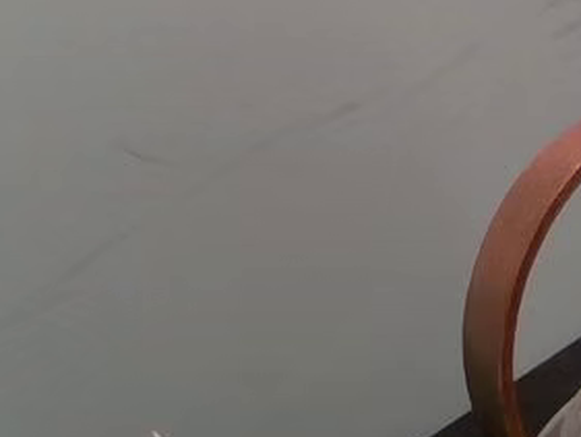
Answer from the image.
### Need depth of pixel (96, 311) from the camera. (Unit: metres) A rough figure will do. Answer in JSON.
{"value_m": 0.43}

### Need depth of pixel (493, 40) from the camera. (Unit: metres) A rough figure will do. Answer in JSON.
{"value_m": 0.42}

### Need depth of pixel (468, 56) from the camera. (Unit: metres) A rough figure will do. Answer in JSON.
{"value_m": 0.42}

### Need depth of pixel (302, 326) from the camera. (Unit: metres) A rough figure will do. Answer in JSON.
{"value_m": 0.45}

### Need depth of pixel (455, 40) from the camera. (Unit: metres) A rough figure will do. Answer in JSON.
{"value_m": 0.41}

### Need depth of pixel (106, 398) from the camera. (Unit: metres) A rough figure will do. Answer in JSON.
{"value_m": 0.45}

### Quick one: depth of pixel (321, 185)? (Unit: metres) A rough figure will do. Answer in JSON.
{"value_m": 0.42}

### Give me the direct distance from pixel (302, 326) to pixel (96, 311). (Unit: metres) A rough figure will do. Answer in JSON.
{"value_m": 0.11}

